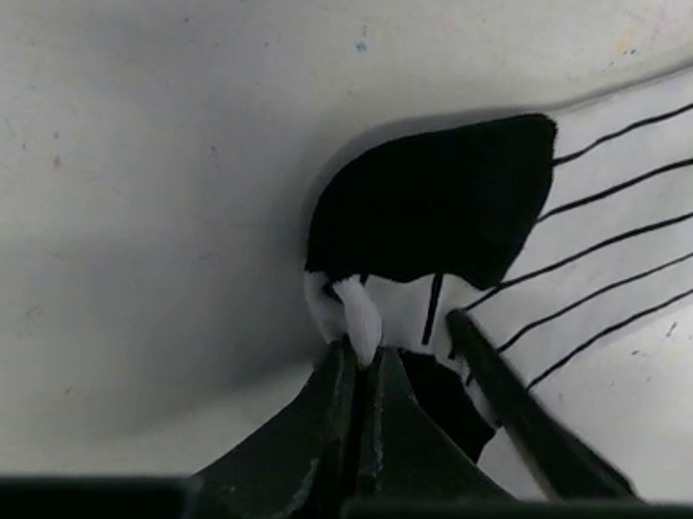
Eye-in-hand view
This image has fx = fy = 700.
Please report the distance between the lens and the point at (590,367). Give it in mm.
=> 217 mm
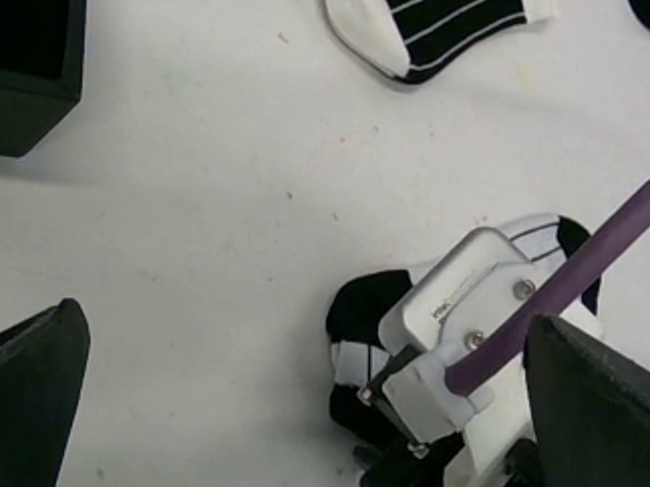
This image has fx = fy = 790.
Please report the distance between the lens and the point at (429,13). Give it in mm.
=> 410 mm
